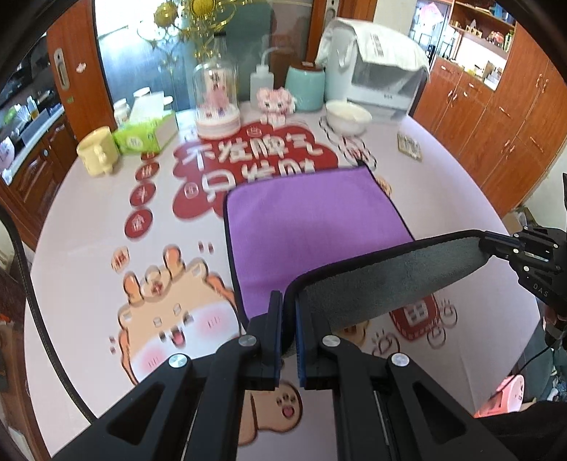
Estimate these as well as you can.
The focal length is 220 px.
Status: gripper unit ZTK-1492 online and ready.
> Hey, which is nearer the camera, the pink figurine at x=276, y=105 or the purple towel at x=307, y=221?
The purple towel
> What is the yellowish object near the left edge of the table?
A mug
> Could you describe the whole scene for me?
A robot's wrist camera looks down on a table with a pale pink cover printed with cartoon bears and dark red shapes. A purple cloth lies flat in the middle, with a grey cloth held above it by black grippers. Containers and a white appliance stand along the far side, and wooden cabinets are visible around the room.
> Is point x=465, y=176 nearer the camera than point x=191, y=338, or is it the reverse?
Point x=191, y=338
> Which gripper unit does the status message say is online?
ZTK-1492
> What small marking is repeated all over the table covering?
Small dark hearts are scattered all over it.
> Does the appliance at x=379, y=79 lie farther from the camera than the tissue box at x=146, y=135? True or false?
True
> Give me the range from the camera to the point at x=410, y=146. Give it in millimeters. No need to be exact.
514 mm
